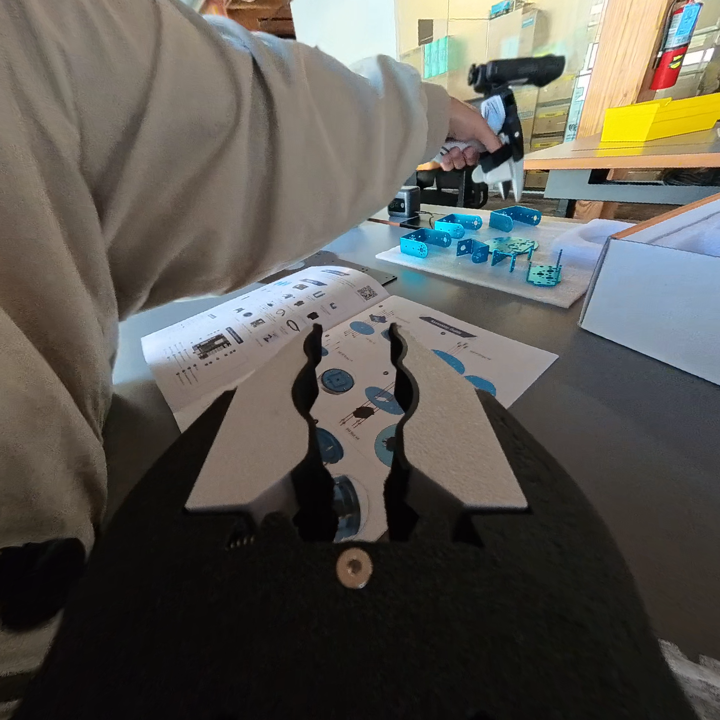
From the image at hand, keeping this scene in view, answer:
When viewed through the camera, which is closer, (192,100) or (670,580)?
(670,580)

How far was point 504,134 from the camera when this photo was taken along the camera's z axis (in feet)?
1.528

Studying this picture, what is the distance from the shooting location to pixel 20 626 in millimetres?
137

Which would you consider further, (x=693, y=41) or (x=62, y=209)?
(x=693, y=41)

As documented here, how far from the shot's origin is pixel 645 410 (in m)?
0.213

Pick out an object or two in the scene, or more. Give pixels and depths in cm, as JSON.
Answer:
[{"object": "open instruction booklet", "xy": [272, 323], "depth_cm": 35.8}, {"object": "grey table", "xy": [584, 428], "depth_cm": 20.8}, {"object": "white box", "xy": [654, 308], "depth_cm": 24.1}, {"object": "beige sleeve", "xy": [195, 156], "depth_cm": 21.8}]

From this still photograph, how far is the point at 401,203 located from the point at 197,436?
0.753 meters

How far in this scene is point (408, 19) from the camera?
3.957 m

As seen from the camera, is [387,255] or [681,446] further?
[387,255]

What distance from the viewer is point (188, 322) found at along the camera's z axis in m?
0.400

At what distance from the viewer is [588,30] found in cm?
292.4

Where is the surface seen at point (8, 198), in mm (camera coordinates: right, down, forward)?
(-171, -78, 147)

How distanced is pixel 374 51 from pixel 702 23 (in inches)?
141.25

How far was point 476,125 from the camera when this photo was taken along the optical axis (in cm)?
43.8

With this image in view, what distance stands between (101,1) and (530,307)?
0.401 m

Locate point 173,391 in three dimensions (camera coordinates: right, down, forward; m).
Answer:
(-0.182, 0.031, 0.296)

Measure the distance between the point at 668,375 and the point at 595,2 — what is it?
4.684 metres

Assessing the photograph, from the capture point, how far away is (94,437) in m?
0.200
